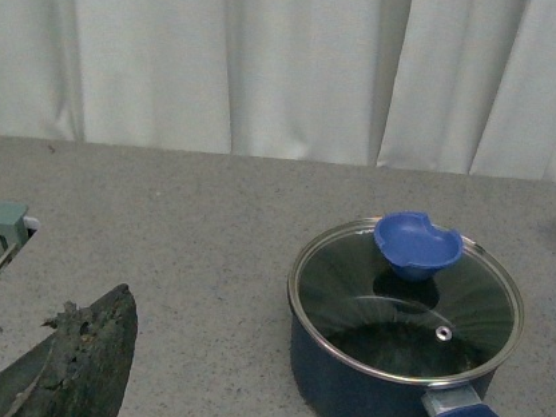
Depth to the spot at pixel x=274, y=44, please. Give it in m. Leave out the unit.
0.643
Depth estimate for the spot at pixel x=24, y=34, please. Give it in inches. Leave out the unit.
26.2
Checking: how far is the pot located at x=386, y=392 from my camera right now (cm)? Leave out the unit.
32.7
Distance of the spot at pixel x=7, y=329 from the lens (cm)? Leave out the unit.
46.5
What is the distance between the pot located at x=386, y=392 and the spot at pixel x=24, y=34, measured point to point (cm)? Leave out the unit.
60.3
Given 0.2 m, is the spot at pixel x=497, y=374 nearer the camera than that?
no
